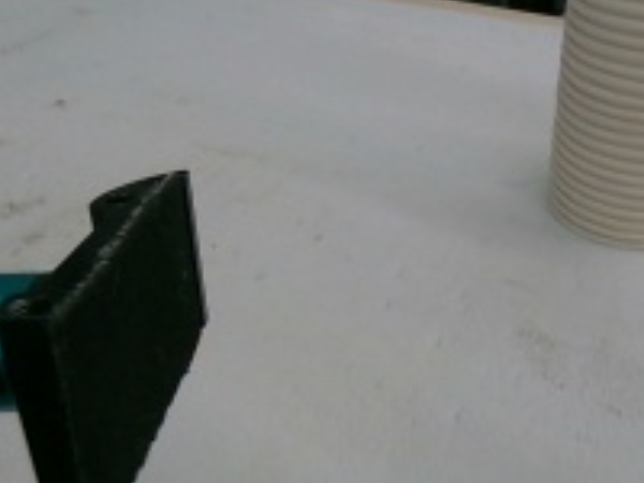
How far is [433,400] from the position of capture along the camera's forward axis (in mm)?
225

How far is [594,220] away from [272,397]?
0.485 ft

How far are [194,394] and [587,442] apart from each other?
0.128 meters

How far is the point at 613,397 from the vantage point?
0.216 metres

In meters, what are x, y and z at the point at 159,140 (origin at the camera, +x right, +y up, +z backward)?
(-0.086, 0.054, -0.388)

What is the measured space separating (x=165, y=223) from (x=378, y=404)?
14.3 cm

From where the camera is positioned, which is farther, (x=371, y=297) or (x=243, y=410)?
(x=371, y=297)

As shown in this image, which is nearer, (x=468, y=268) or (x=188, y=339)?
(x=188, y=339)

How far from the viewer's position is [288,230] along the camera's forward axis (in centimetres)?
31.0

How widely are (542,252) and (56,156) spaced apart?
25.7 cm

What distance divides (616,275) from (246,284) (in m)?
0.146

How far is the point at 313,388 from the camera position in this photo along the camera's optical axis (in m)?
0.235

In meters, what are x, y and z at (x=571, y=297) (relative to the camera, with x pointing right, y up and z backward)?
(0.094, -0.021, -0.255)

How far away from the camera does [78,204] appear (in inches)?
13.52

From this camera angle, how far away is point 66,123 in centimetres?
41.6

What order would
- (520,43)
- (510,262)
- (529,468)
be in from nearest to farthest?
(529,468)
(510,262)
(520,43)

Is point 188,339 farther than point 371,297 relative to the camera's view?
No

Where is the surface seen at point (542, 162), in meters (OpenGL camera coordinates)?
(0.108, 0.039, -0.333)

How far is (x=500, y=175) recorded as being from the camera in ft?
1.076

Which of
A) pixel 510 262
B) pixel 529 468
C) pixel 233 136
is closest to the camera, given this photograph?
pixel 529 468

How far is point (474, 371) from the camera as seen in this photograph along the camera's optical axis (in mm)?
233

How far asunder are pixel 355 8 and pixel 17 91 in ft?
0.793

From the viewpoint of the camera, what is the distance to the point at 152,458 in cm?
22.1
